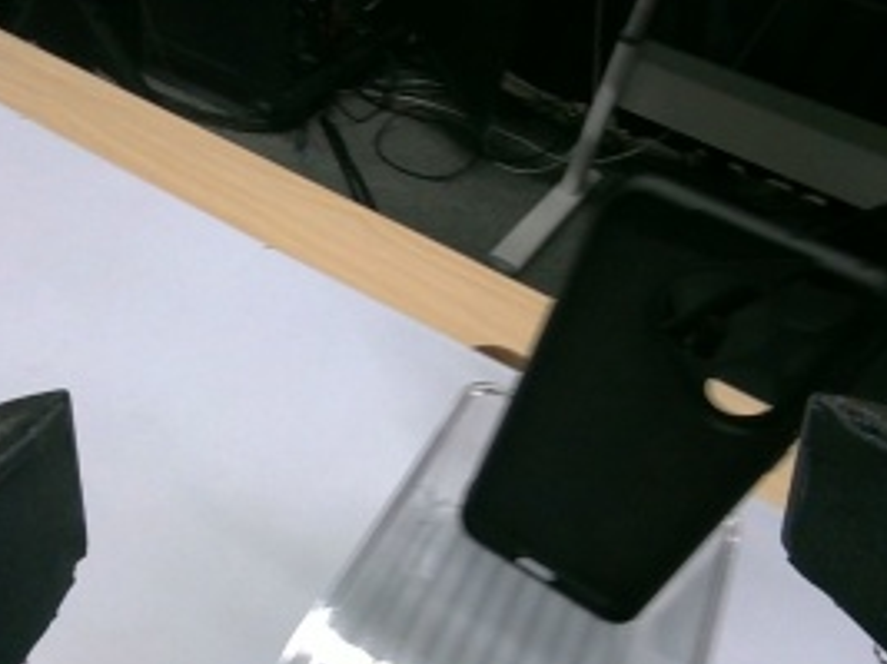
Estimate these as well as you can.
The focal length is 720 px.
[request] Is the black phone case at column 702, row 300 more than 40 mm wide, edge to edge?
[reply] yes
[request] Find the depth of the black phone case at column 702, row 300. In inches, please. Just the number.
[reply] 7.4
